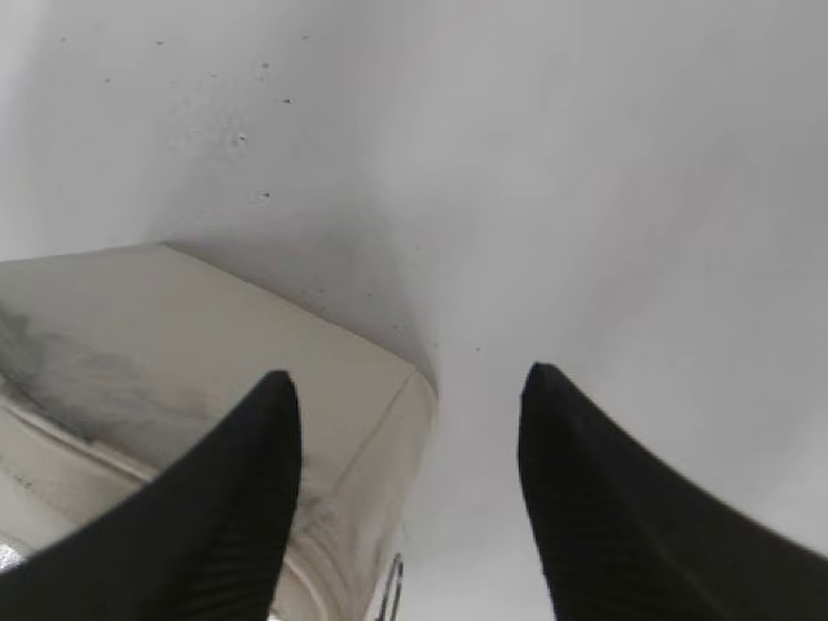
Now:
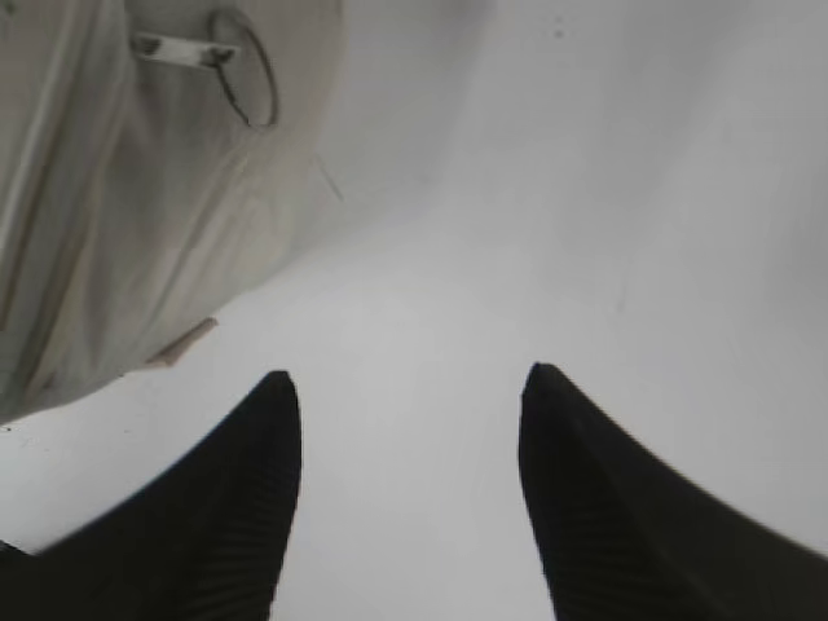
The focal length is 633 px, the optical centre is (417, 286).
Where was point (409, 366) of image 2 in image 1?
out of view
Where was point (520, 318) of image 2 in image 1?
out of view
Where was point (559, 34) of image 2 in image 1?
hidden
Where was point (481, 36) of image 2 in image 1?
hidden
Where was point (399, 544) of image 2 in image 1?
out of view
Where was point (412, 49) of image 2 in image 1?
[502, 464]
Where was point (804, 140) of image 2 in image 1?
hidden
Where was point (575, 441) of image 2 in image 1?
on the gripper
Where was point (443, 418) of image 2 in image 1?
out of view
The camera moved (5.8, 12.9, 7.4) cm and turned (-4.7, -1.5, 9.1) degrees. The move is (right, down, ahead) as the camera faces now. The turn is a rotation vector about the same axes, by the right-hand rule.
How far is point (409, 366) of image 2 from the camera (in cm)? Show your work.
Same point in image 1: out of view, so can't triangulate
Estimated depth ≈ 24.6 cm
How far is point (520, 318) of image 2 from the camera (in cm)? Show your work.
Same point in image 1: out of view, so can't triangulate
Estimated depth ≈ 23.2 cm
